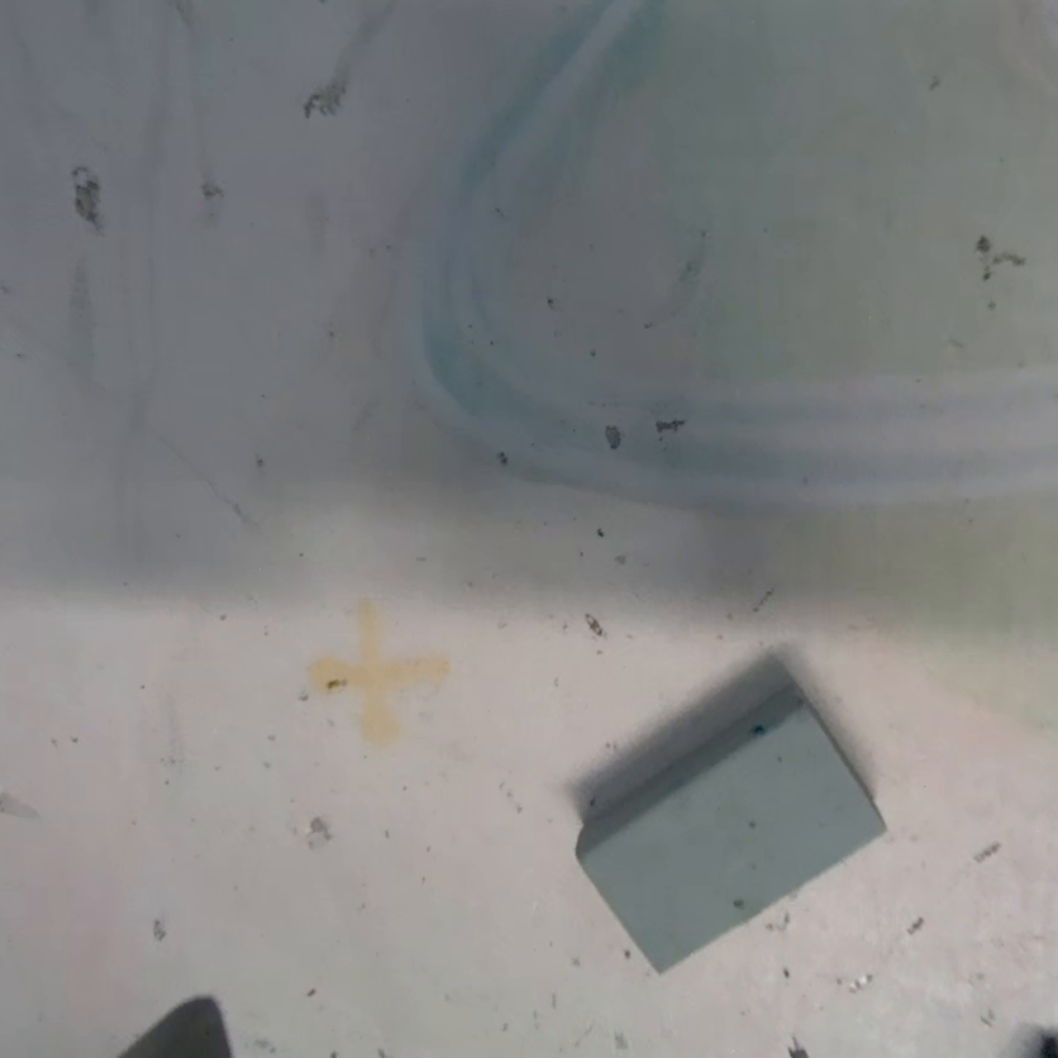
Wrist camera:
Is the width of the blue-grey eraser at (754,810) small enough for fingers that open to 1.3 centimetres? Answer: No.
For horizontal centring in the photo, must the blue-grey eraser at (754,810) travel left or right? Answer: Left.
